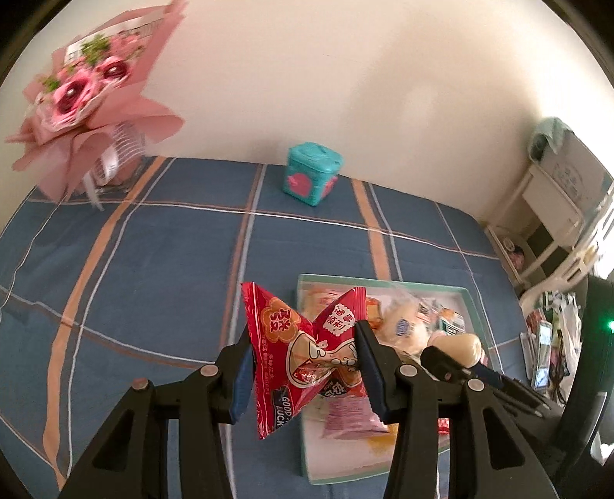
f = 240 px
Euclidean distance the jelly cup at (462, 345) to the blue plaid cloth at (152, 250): 36.1 cm
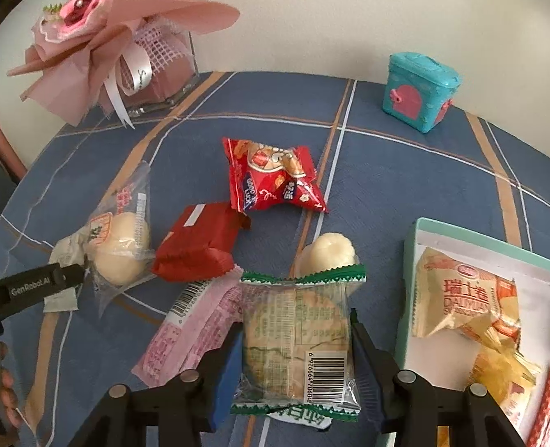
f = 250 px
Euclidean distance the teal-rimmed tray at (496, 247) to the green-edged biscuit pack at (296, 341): 17.9 cm
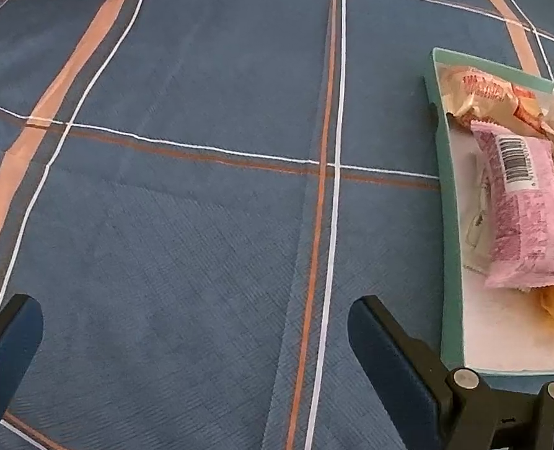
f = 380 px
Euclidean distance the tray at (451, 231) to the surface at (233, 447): 16.5 cm
